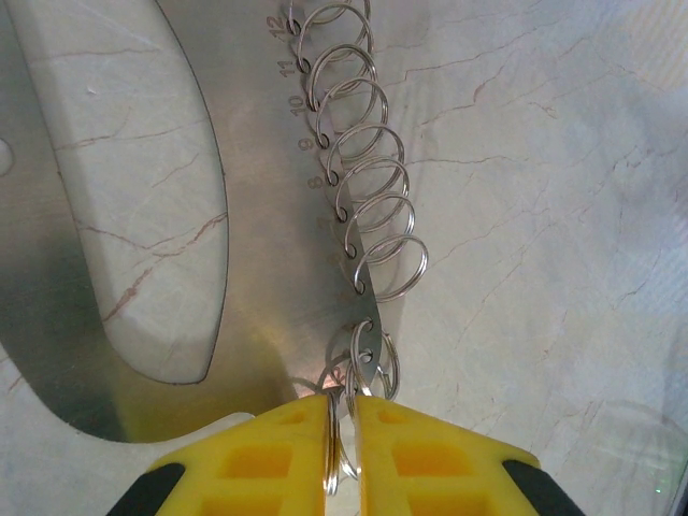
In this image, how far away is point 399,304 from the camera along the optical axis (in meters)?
0.128

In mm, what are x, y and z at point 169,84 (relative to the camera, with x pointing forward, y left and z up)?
(93, 38, 39)

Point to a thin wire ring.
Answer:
[333,471]

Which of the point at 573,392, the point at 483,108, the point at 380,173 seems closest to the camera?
the point at 380,173

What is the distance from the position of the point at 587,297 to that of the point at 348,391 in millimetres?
143

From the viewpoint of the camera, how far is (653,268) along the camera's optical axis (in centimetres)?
24.4

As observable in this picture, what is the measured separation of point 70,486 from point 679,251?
0.339 meters

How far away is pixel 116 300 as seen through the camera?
0.084 meters

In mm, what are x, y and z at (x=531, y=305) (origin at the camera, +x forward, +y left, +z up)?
(168, -78, -19)

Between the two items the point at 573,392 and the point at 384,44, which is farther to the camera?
the point at 573,392

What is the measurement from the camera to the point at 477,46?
6.36 inches

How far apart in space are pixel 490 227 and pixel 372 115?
63 millimetres

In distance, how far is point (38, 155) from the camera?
7.8 cm

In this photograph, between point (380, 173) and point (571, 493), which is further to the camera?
point (571, 493)

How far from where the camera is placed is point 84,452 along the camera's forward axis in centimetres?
7.9

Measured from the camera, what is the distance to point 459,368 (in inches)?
5.55

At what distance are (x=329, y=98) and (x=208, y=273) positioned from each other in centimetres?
6.0

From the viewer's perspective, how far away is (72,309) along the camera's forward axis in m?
0.080

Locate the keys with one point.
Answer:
(333,441)
